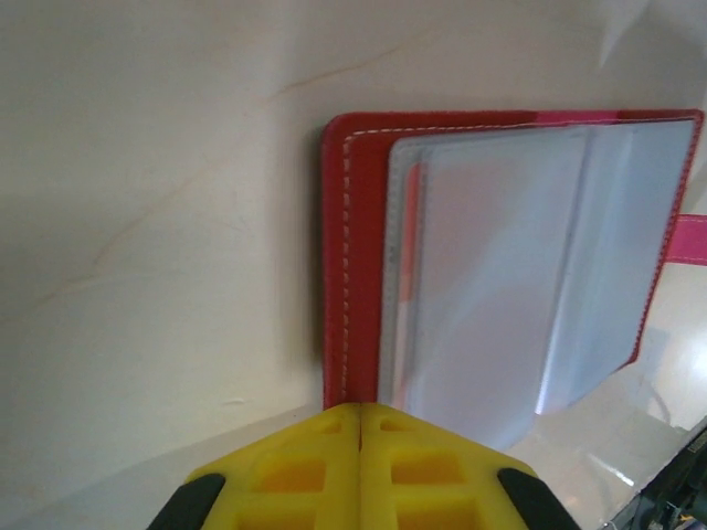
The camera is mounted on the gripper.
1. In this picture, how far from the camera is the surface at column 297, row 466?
The depth is 0.072 m.
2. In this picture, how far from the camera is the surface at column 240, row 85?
The depth is 0.065 m.
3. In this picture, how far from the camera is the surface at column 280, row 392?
The depth is 0.088 m.
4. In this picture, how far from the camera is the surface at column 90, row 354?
The depth is 0.064 m.
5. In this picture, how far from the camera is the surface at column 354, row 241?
The depth is 0.079 m.
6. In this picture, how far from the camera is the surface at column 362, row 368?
The depth is 0.090 m.
